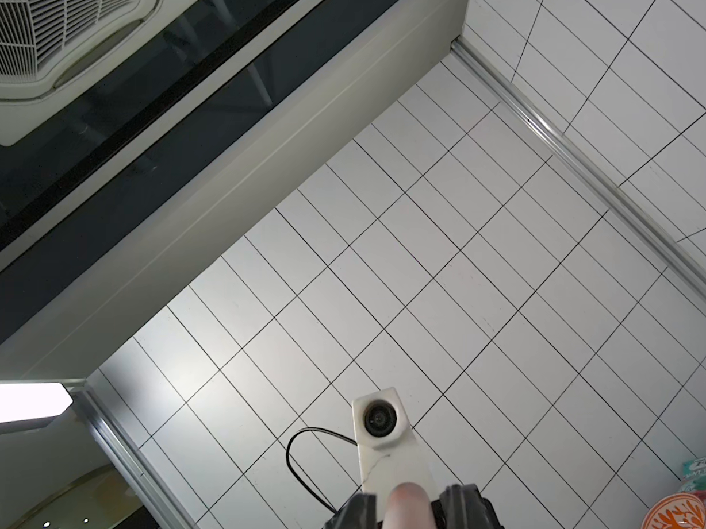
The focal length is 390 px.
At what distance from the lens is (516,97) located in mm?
869

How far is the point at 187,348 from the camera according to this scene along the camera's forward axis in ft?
2.713

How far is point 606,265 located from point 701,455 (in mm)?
396

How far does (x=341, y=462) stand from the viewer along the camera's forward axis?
2.401 ft

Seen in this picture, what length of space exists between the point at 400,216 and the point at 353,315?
223 mm

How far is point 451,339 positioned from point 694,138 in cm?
53.0

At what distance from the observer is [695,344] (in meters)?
0.696

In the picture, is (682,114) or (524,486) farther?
(524,486)

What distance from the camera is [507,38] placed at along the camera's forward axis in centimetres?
80.2

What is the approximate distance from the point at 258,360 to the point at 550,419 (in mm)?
595

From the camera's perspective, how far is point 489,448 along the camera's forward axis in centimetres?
70.2

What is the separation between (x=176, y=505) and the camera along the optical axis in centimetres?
74.2

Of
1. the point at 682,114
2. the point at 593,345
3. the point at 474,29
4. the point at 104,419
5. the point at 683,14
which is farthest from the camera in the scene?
the point at 474,29

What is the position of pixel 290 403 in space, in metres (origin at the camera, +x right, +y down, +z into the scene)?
(-0.116, 0.257, 0.771)

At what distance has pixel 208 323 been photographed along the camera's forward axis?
835mm

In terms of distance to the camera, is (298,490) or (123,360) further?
(123,360)

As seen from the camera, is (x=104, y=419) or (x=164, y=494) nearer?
(x=164, y=494)

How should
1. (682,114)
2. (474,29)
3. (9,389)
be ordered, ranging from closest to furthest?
1. (682,114)
2. (9,389)
3. (474,29)

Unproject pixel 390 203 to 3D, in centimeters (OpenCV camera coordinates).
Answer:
(8.9, -12.3, 85.3)

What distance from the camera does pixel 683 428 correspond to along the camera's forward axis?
2.172 feet

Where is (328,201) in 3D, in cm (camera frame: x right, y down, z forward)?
(-4.5, -12.5, 87.3)

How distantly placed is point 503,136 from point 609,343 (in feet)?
1.582

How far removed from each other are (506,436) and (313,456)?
37.8cm
